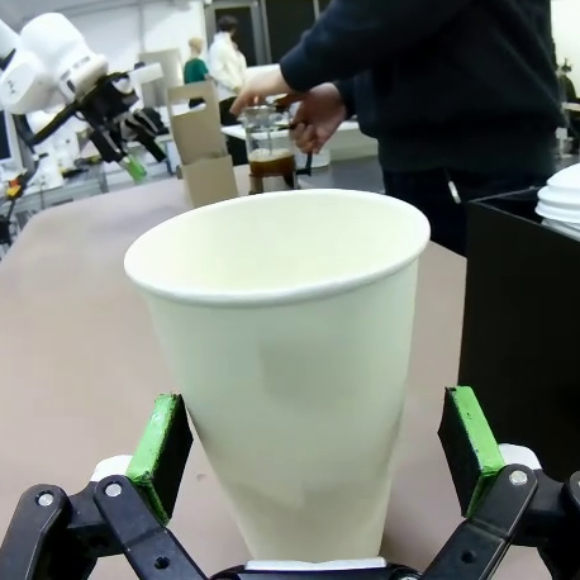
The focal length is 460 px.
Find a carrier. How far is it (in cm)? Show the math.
Pixel: (198, 143)
Edge pixels: (178, 149), (225, 138)
Span in pixels = sqrt((225 - 178)**2 + (149 - 138)**2) = 48 px
Actual span ~ 9.0 cm
Distance = focal length * actual span / span in pixels = 460 * 9.0 / 48 = 86.2 cm
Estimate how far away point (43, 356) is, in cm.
39.7
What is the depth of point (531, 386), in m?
0.202
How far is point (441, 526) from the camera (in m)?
0.204
